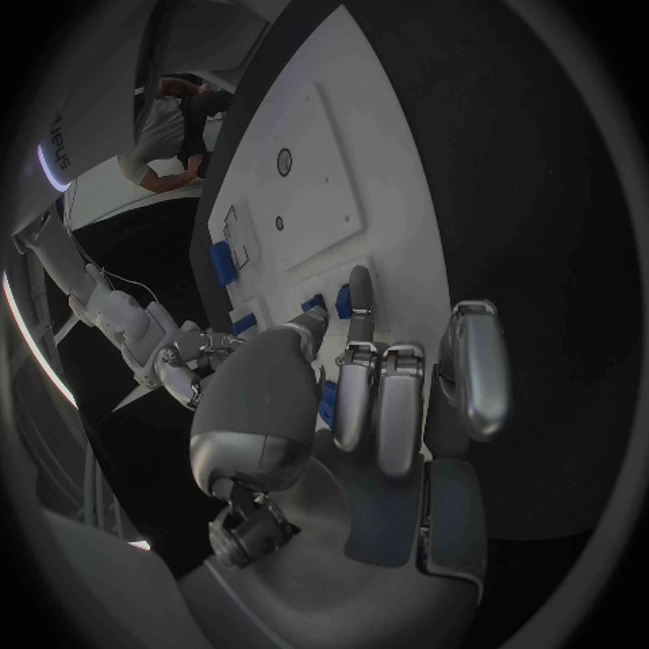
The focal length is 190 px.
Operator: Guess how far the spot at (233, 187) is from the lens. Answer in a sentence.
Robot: The picture puts the spot at (233, 187) at a depth of 0.229 m.
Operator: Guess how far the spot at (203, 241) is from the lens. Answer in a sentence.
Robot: The picture puts the spot at (203, 241) at a depth of 0.406 m.
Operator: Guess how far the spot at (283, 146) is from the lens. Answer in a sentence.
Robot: The picture puts the spot at (283, 146) at a depth of 0.140 m.
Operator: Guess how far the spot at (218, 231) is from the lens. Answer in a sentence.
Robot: The picture puts the spot at (218, 231) at a depth of 0.307 m.
